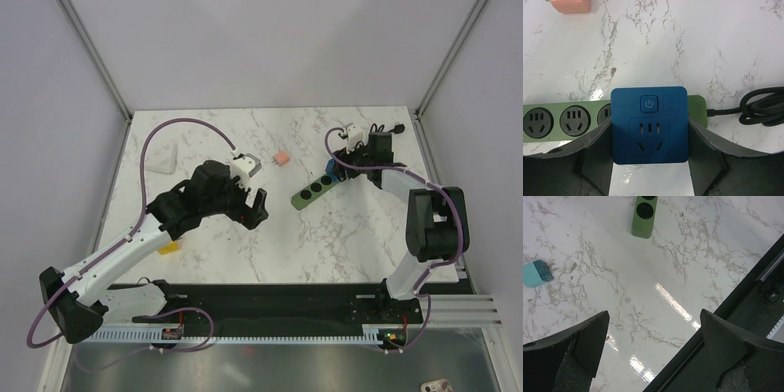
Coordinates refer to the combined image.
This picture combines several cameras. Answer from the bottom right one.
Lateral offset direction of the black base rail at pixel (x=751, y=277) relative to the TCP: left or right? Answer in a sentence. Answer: Relative to the end effector, the black base rail at pixel (x=751, y=277) falls on the right.
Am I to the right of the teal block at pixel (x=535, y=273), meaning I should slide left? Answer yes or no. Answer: yes
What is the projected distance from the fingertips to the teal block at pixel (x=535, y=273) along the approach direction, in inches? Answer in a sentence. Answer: Measured along the approach axis, the fingertips are short of the teal block at pixel (x=535, y=273) by 5.6 inches.
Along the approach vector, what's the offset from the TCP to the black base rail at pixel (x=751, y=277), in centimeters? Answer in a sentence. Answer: To be level with the black base rail at pixel (x=751, y=277), the gripper must still advance 22.4 centimeters.
